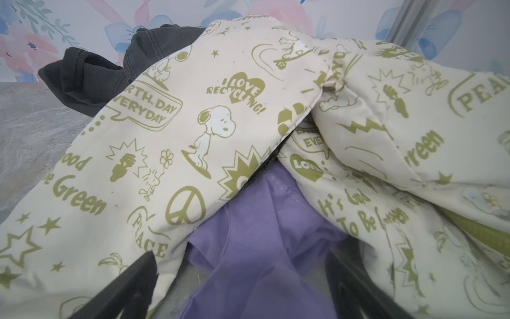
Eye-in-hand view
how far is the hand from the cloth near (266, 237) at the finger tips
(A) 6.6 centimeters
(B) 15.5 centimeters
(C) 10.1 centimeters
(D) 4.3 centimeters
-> D
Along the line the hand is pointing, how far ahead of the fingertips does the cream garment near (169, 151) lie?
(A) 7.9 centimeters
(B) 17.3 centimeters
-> A
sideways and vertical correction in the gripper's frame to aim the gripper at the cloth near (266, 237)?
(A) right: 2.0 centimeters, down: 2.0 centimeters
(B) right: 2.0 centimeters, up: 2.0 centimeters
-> A
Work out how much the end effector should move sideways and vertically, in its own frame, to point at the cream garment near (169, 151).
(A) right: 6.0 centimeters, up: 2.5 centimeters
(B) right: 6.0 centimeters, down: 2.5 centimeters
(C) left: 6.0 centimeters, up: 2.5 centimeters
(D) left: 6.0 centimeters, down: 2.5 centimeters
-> C
